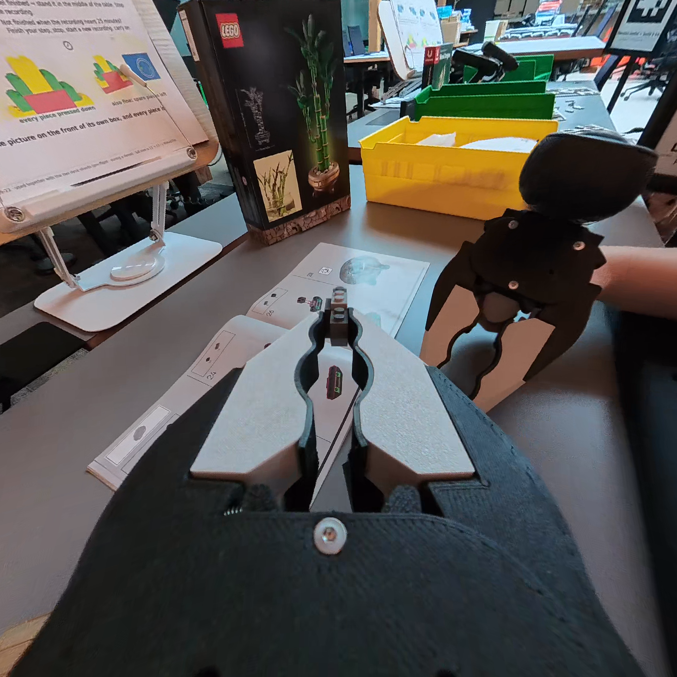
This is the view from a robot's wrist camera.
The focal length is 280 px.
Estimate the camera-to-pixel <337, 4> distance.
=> 360 millimeters
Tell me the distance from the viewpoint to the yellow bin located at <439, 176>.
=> 458 millimeters
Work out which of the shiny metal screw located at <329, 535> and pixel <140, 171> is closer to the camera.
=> the shiny metal screw located at <329, 535>
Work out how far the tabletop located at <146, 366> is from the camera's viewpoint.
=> 299 millimeters
